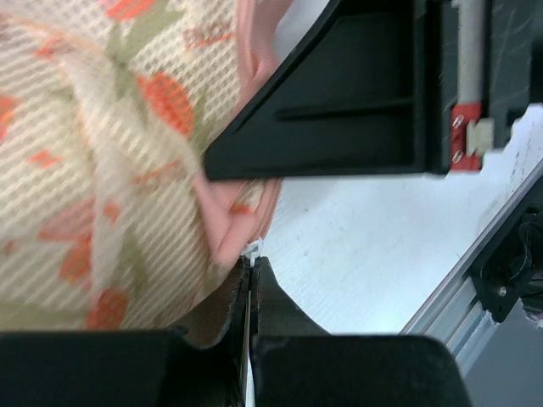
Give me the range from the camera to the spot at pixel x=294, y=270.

Its depth is about 8.3 in.

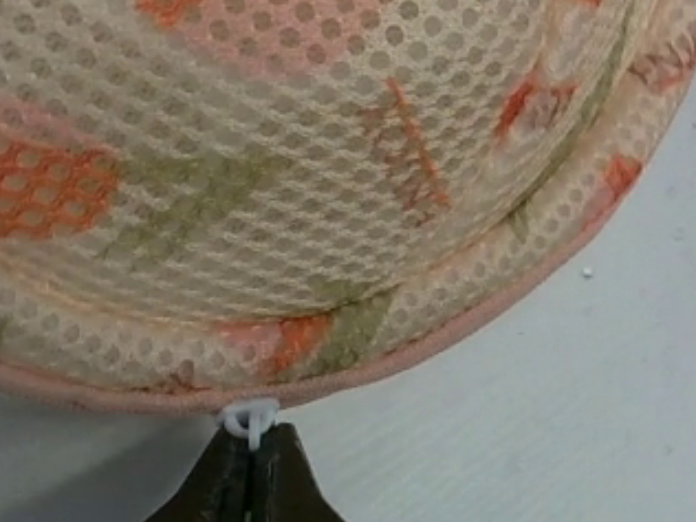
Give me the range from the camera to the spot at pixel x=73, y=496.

Its depth is about 5.8 in.

